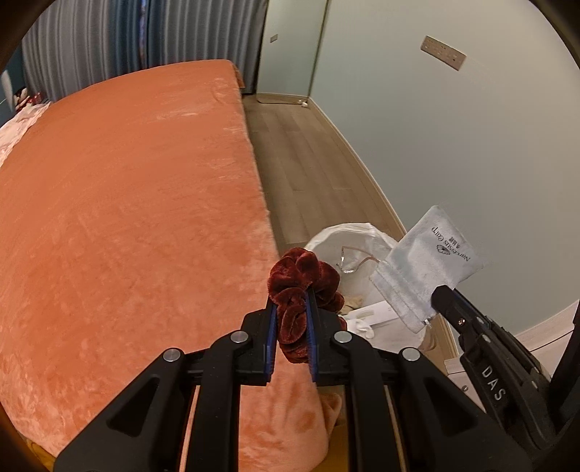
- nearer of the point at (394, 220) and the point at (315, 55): the point at (394, 220)
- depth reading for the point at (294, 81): 1680 mm
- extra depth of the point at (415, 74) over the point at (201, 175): 309 mm
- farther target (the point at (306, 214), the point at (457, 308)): the point at (306, 214)
